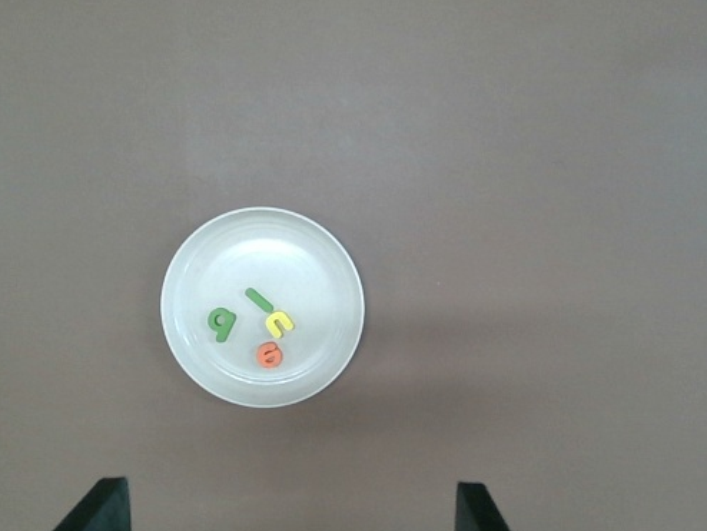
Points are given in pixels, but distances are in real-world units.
Let me check the distance from the spot at 254,451 to the spot at 448,341. 23.5 centimetres
In the actual world, the spot at 59,291 is how far from the spot at 508,9? 52.4 centimetres
Range to the spot at 254,451? 57.3 centimetres
what is distance of the spot at 508,9 to the camera 54.2 centimetres
Along the viewing direction, how far away is the spot at 59,291? 55.2 centimetres
Estimate the distance between the camera and the spot at 89,193. 54.5 centimetres
How far off is the spot at 448,341 from whoever took this picture? 56.9 centimetres
how far away is the spot at 593,63 from the camera in this shot 54.9 centimetres
